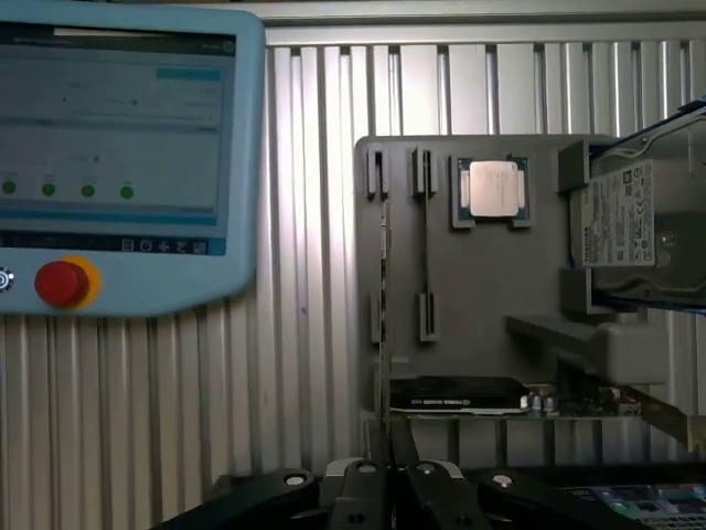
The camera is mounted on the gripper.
**Question:** what depth is the spot at 669,202 at
**Answer:** Looking through the camera, the spot at 669,202 is about 9.3 inches away.

**Question:** what depth is the spot at 445,87 at
**Answer:** Looking through the camera, the spot at 445,87 is about 13.9 inches away.

**Question:** what depth is the spot at 397,407 at
**Answer:** Looking through the camera, the spot at 397,407 is about 10.7 inches away.

**Question:** what depth is the spot at 119,126 at
**Answer:** Looking through the camera, the spot at 119,126 is about 12.5 inches away.

